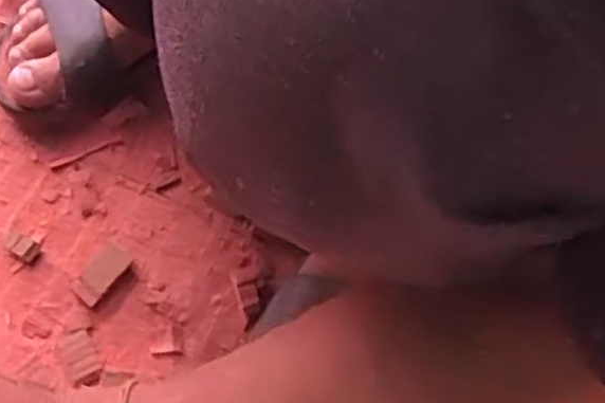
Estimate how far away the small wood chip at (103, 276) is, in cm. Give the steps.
Edges: (125, 250), (79, 299)
True span: about 4.4 cm
Span in the image = sqrt((125 - 79)^2 + (299 - 250)^2) = 67 px
Focal length: about 790 px
Distance from the camera = focal length * true span / span in the image = 790 * 4.4 / 67 = 51.9 cm
